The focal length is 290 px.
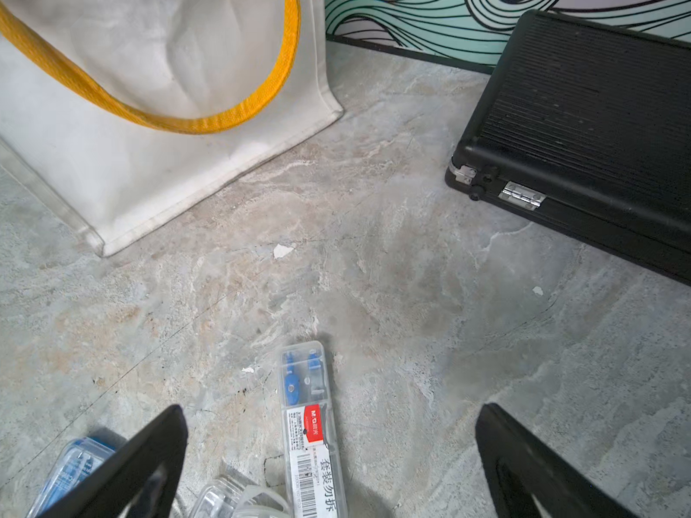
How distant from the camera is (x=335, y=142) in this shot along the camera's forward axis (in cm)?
36.0

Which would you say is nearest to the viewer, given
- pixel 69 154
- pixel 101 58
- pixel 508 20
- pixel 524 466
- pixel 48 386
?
pixel 524 466

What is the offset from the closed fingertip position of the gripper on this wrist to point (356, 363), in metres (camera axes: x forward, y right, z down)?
(0.170, 0.016, 0.038)

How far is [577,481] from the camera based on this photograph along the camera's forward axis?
67 millimetres

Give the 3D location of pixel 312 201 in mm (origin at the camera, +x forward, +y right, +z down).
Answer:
(329, -38, -61)

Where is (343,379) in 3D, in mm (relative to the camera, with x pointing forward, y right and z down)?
(261, -3, 100)

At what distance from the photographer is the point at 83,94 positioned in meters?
0.187

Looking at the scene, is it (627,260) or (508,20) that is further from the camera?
(508,20)

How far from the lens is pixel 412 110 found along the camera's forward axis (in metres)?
0.375

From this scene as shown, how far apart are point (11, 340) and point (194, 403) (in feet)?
0.691

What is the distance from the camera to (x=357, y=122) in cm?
37.1

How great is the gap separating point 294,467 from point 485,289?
220mm

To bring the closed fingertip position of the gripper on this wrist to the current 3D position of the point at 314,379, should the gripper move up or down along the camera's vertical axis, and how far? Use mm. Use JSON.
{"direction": "down", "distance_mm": 44}

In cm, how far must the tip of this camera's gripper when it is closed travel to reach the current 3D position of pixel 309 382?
15.7

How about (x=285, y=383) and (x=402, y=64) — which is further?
(x=402, y=64)

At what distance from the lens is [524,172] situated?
262 millimetres

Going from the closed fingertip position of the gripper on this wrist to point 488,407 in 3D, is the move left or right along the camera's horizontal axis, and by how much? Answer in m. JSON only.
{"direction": "right", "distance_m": 0.050}

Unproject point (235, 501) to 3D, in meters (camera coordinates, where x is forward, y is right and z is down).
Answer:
(0.227, -0.088, 0.180)

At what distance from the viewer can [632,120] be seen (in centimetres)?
27.5

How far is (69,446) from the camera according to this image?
228 mm

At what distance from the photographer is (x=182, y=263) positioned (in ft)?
0.996

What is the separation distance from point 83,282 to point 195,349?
0.503 ft

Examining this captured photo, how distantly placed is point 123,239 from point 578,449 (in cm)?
46.3

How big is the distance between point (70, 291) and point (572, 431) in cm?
48.7

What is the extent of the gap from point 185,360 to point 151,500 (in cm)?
21.2

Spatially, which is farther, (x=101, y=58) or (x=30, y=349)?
(x=30, y=349)

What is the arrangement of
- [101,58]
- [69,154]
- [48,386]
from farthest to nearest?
[48,386], [69,154], [101,58]
